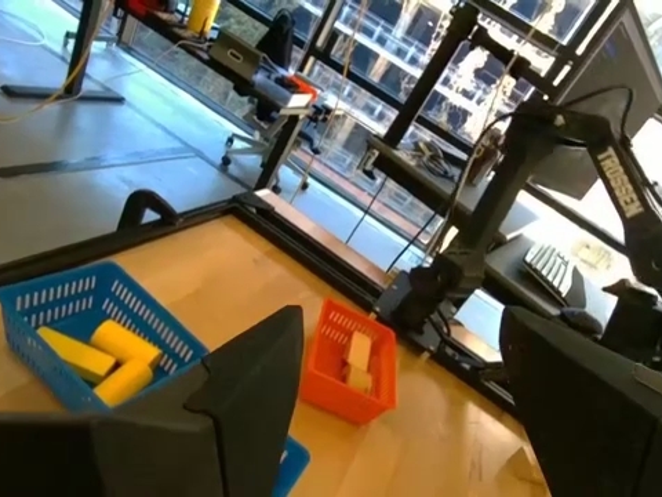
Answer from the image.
> How far must the end effector travel sideways and vertically to aim directly at the orange perforated plastic basket seen at [324, 391]?
4.9 cm to the left / 26.5 cm down
> How far must the end effector travel sideways and vertically to aim directly at the yellow bar block seen at [116, 340]?
24.5 cm to the left / 17.1 cm down
> how far is the yellow bar block seen at [116, 340] in front of gripper along the direction its pointing
~27.7 cm
> The orange perforated plastic basket seen at [324, 391]: still ahead of the fingertips after they advance 10 cm in the direction they face? Yes or no?
yes
